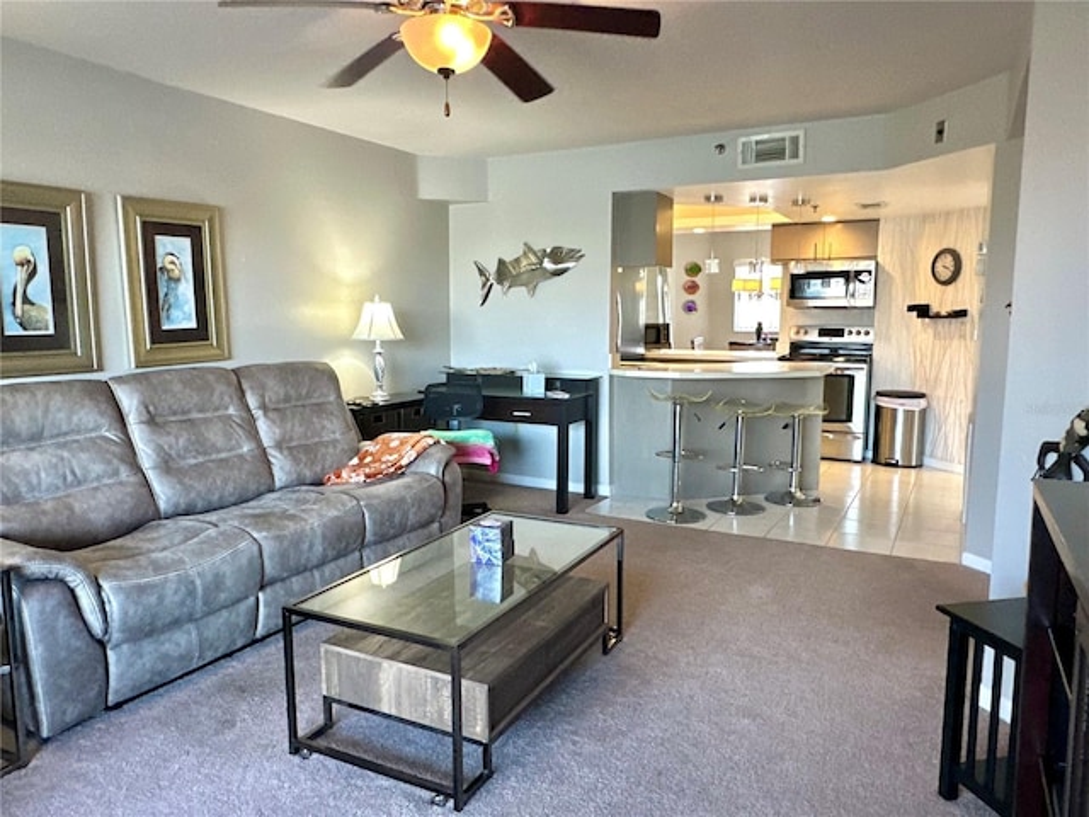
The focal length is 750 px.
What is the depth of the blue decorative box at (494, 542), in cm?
253.7
